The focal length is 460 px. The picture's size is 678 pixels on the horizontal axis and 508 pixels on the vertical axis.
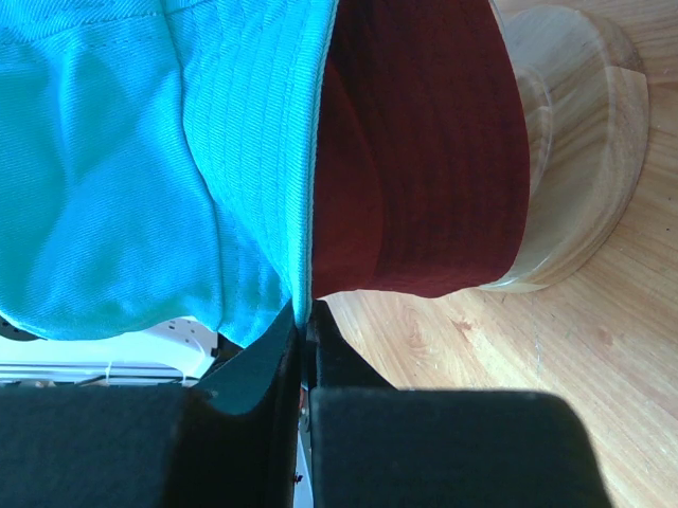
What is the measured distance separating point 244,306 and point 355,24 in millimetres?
98

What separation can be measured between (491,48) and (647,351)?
135mm

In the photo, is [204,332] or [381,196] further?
[204,332]

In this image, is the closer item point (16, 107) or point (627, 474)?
point (16, 107)

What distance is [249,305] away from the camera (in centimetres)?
15.9

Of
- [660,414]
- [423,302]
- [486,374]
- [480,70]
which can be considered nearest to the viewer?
[480,70]

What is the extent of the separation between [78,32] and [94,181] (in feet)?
0.15

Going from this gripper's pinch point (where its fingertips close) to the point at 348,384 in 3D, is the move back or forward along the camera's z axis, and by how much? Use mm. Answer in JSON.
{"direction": "back", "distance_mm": 69}

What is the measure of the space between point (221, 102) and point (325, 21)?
0.04 m

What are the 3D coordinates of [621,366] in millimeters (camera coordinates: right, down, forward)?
(120, 48, 195)

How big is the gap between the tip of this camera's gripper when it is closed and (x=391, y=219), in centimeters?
4.2

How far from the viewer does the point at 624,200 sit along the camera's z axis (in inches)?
7.79

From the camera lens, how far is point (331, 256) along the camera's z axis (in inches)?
6.08

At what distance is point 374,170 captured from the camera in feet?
0.50

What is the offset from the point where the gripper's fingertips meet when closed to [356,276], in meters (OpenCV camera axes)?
(0.016, -0.010, 0.019)

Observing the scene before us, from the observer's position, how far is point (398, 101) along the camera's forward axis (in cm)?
14.6

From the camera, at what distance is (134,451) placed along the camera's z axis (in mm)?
31

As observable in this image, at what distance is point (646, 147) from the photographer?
19.3 centimetres

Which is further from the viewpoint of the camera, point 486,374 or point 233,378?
point 486,374

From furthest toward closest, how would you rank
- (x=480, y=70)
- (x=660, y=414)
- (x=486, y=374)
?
(x=486, y=374), (x=660, y=414), (x=480, y=70)

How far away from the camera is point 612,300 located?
0.665 ft

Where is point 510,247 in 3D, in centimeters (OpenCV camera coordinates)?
(6.6, -0.3, 17.8)

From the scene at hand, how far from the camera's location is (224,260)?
0.15 m

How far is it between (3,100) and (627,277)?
24.5 cm

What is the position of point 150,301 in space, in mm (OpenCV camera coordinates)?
(-66, 16, 157)

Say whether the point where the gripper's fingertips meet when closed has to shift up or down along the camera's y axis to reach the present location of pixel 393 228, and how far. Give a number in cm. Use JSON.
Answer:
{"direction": "up", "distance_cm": 2.8}

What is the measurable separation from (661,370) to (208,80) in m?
0.20
